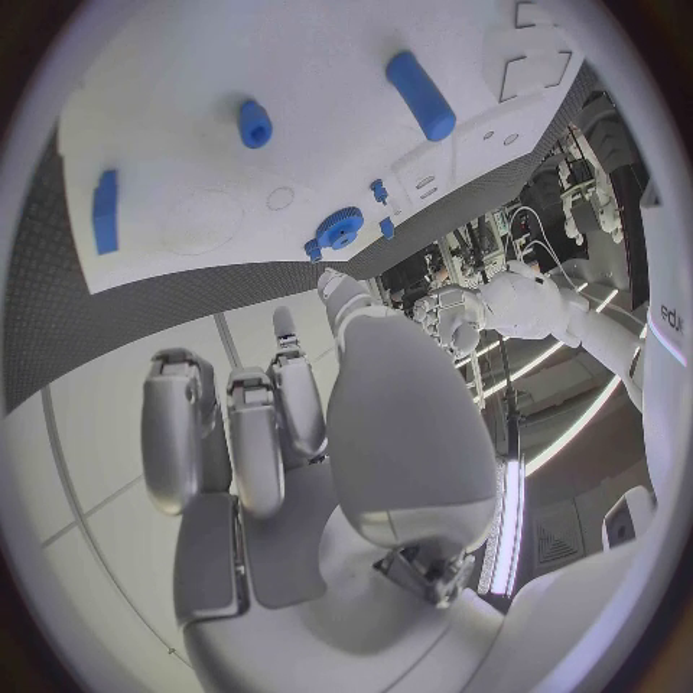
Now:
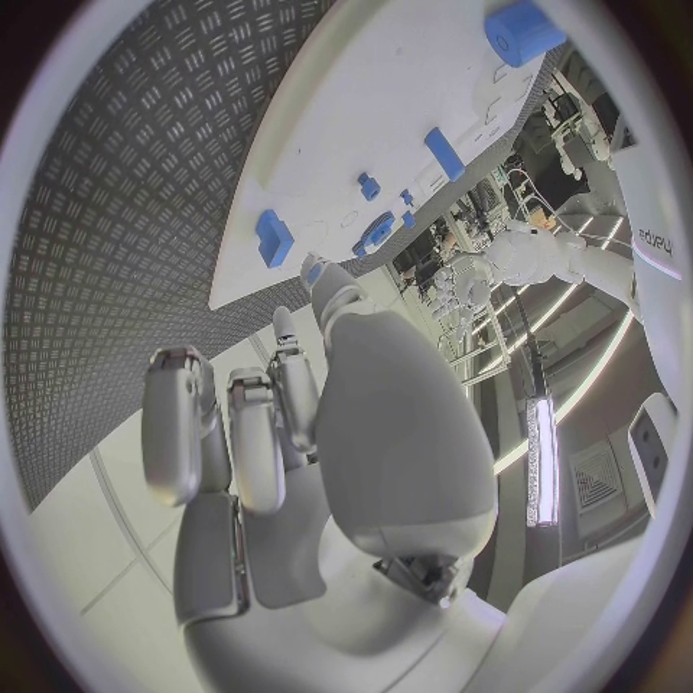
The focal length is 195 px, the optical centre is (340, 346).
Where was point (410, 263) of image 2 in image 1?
[400, 285]
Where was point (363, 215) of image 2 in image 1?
[306, 199]
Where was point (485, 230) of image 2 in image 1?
[480, 270]
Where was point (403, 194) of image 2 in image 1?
[374, 185]
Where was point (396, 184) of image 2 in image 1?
[357, 161]
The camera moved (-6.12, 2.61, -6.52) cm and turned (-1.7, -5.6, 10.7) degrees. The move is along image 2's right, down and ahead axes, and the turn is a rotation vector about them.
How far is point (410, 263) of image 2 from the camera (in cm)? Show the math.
Same point in image 1: (400, 285)
Lens distortion: too large to triangulate
Estimated depth ≈ 187.4 cm
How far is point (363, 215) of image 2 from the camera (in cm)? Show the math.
Same point in image 1: (306, 199)
Lens distortion: too large to triangulate
Estimated depth ≈ 22.2 cm
